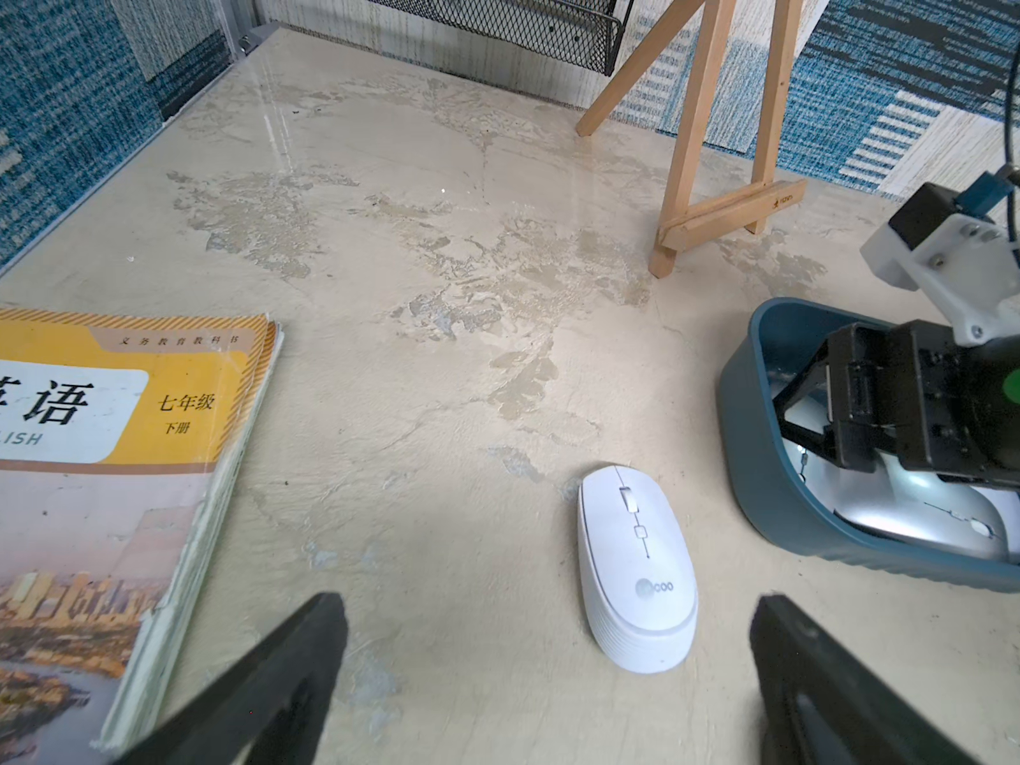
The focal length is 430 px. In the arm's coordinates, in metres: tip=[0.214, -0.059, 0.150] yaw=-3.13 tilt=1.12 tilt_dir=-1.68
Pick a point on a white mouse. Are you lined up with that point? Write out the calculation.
White mouse: at (638, 568)
Going straight down, the gripper lands at: (484, 664)
Error right in the image ≈ 0.069 m
Error up in the image ≈ 0.036 m
Image right, in the arm's axes = (cos(yaw), sin(yaw)) = (cos(-3.13), sin(-3.13)) = (-1.000, -0.012)
Image up, in the arm's axes = (-sin(yaw), cos(yaw)) = (0.012, -1.000)
Move = error right × image right + error up × image up = 0.069 × (-1.000, -0.012) + 0.036 × (0.012, -1.000) = (-0.069, -0.037) m
New position = tip + move = (0.214, -0.059) + (-0.069, -0.037) = (0.145, -0.096) m
Distance to move = √((-0.069)² + (-0.037)²) = 0.078 m
Lined up (within 0.02 m)? 0.078 ≥ 0.02, so no
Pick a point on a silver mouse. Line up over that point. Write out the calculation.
Silver mouse: at (915, 510)
Going straight down, the gripper lands at: (484, 664)
Error right in the image ≈ 0.261 m
Error up in the image ≈ 0.077 m
Image right, in the arm's axes = (cos(yaw), sin(yaw)) = (cos(-3.13), sin(-3.13)) = (-1.000, -0.012)
Image up, in the arm's axes = (-sin(yaw), cos(yaw)) = (0.012, -1.000)
Move = error right × image right + error up × image up = 0.261 × (-1.000, -0.012) + 0.077 × (0.012, -1.000) = (-0.260, -0.080) m
New position = tip + move = (0.214, -0.059) + (-0.260, -0.080) = (-0.046, -0.139) m
Distance to move = √((-0.260)² + (-0.080)²) = 0.272 m
Lined up before moving (within 0.02 m)? 0.272 ≥ 0.02, so no
